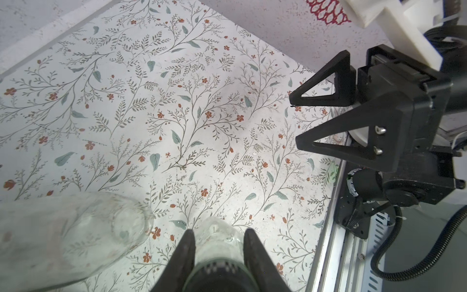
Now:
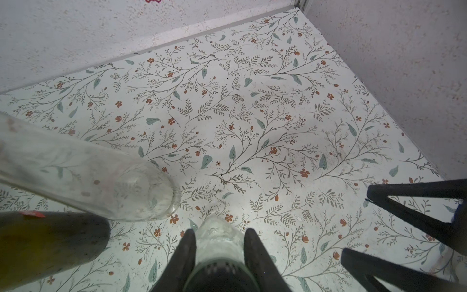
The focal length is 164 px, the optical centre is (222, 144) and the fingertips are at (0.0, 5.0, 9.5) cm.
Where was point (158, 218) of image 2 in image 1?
[138, 243]
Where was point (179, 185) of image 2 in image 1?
[141, 199]
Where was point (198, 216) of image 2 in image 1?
[178, 211]
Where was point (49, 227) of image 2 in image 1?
out of view
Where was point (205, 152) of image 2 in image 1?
[149, 152]
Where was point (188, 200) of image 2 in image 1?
[160, 206]
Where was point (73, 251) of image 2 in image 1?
out of view
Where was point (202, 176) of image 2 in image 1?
[159, 175]
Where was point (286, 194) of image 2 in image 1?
[236, 142]
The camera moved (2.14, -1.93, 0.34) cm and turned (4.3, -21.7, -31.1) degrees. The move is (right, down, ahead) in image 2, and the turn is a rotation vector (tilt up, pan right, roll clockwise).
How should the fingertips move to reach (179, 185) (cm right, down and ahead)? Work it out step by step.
Match in image 1: (141, 199)
Lens distortion: small
With the camera's turn undone = (141, 199) rotated by (-4.3, 21.7, 31.1) degrees = (188, 175)
Parallax in y = 175 - 185 = -10 px
Pixels from centre = 175 - 144 = 31 px
Depth = (focal length × move down - pixels from centre × move ahead) / parallax = (164 × (-1.93) - 31 × 0.34) / (-10) = (-316.52 - 10.54) / (-10) = -327.06 / (-10) = 32.7 cm
Right of the camera ≈ -8.7 cm
Down from the camera ≈ 7.8 cm
Offset = (right, down, depth) - fingertips = (-8.7, 7.8, 32.7) - (0.0, 5.0, 9.5) = (-8.7, 2.8, 23.2) cm
Between the fingers? no
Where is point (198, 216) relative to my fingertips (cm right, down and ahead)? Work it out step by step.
Match in image 1: (178, 211)
Lens distortion: small, but non-square pixels can throw off triangulation
Depth ≈ 31.3 cm
Right of the camera ≈ -4.5 cm
Down from the camera ≈ 13.0 cm
Offset = (right, down, depth) - fingertips = (-4.5, 13.0, 31.3) - (0.0, 5.0, 9.5) = (-4.5, 8.0, 21.8) cm
Between the fingers? no
